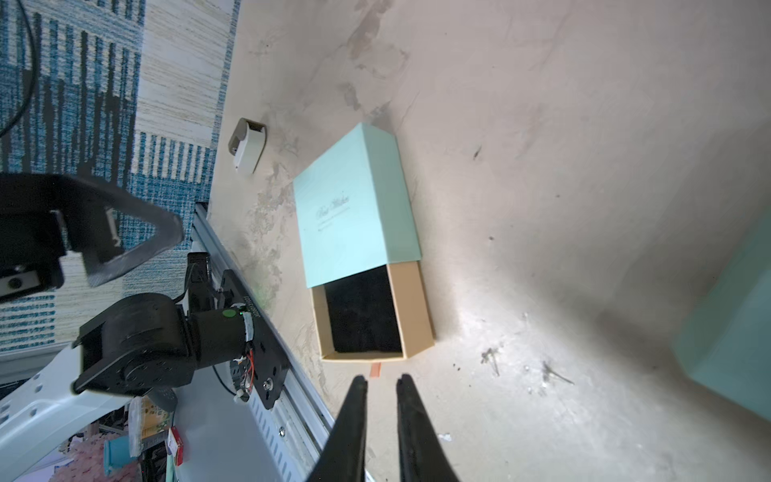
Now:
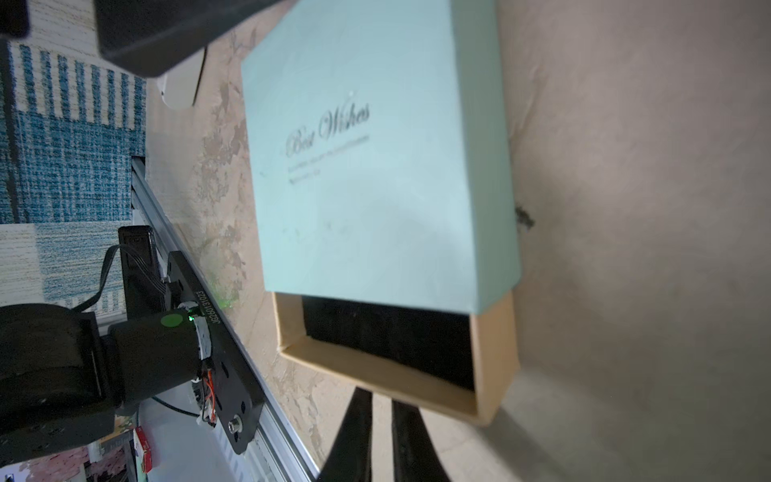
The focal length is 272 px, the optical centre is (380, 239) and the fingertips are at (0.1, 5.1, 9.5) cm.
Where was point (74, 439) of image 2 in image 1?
[172, 382]
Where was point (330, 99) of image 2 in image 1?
[334, 189]
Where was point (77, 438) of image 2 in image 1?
[174, 382]
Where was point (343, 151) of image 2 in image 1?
[340, 214]
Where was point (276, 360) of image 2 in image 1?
[299, 333]
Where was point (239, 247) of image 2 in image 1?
[279, 262]
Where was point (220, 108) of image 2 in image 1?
[272, 176]
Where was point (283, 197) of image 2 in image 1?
[315, 238]
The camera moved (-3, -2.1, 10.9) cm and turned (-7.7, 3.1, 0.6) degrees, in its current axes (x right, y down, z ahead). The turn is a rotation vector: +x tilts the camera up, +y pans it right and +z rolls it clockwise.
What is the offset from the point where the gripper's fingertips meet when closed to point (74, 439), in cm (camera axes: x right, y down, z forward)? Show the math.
In image 1: (172, 382)
Lens distortion: small
With the camera's turn undone = (172, 382) rotated by (7.7, -3.1, -0.6) degrees = (163, 345)
Parallax in y = 345 - 439 = -94 px
Pixels from centre = 345 - 239 = 106 px
Depth = (focal length × move down - pixels from centre × move ahead) / parallax = (272 × (-2.1) - 106 × 10.9) / (-94) = (-571.2 - 1155.4) / (-94) = -1726.6 / (-94) = 18.4 cm
Right of the camera ≈ -20.8 cm
Down from the camera ≈ 12.7 cm
Offset = (right, down, depth) - fingertips = (-20.8, 12.7, 18.4) - (0.1, 5.1, 9.5) = (-20.9, 7.6, 8.9) cm
Between the fingers? no
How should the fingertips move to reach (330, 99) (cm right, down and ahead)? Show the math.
In image 1: (334, 189)
Lens distortion: small
With the camera's turn undone = (334, 189) rotated by (7.7, -3.1, -0.6) degrees = (316, 150)
Parallax in y = 150 - 99 = 51 px
Pixels from centre = 150 - 239 = -89 px
Depth = (focal length × move down - pixels from centre × move ahead) / parallax = (272 × (-2.1) - (-89) × 10.9) / 51 = (-571.2 - (-970.1)) / 51 = 398.9 / 51 = 7.8 cm
Right of the camera ≈ -1.4 cm
Down from the camera ≈ -3.8 cm
Offset = (right, down, depth) - fingertips = (-1.4, -3.8, 7.8) - (0.1, 5.1, 9.5) = (-1.5, -8.9, -1.7) cm
Between the fingers? no
